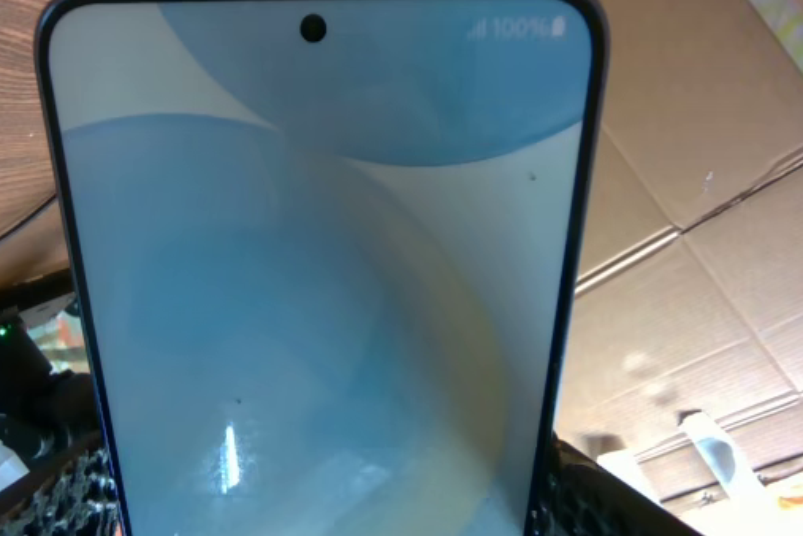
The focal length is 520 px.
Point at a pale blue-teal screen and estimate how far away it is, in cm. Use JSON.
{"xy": [320, 308], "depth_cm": 7.8}
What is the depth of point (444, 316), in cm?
7.7
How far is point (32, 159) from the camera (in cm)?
33.0
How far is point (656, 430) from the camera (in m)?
0.837
